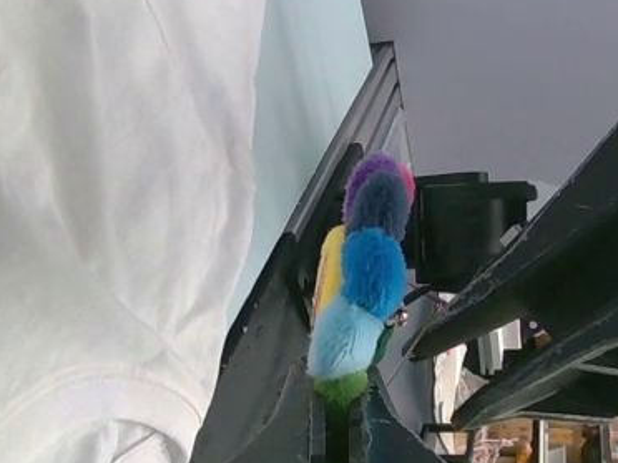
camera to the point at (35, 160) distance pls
approx. 24.2 cm
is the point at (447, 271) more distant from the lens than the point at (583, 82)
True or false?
false
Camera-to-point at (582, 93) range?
approx. 73.1 cm
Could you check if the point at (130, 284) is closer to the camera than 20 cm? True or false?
false
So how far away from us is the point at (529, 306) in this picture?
approx. 19.8 cm
